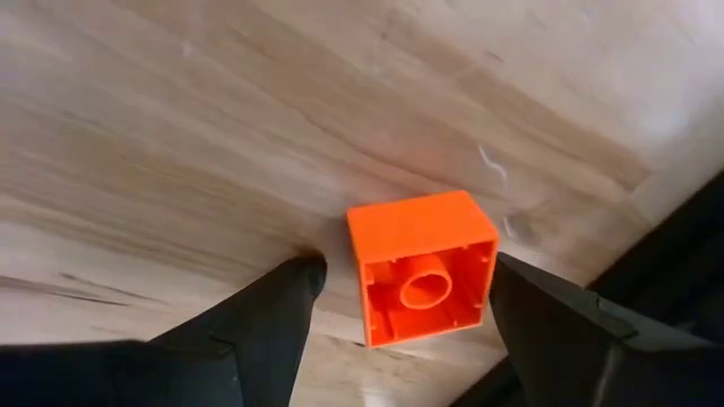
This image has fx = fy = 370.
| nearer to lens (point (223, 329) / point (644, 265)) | point (223, 329) |
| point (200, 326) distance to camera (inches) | 2.5 |
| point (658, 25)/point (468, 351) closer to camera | point (658, 25) |
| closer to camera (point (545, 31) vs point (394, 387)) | point (545, 31) |
